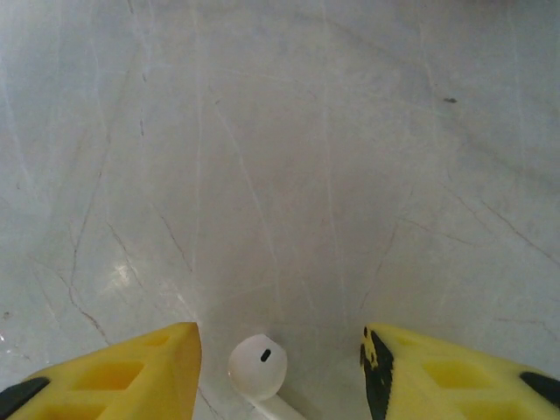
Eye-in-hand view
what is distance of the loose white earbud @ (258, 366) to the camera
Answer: 3.8 inches
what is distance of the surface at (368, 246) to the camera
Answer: 3.7 inches
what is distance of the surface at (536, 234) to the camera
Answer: 3.3 inches
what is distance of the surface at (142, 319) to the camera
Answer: 4.3 inches
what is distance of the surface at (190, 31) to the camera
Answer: 4.1 inches
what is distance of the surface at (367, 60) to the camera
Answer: 3.6 inches
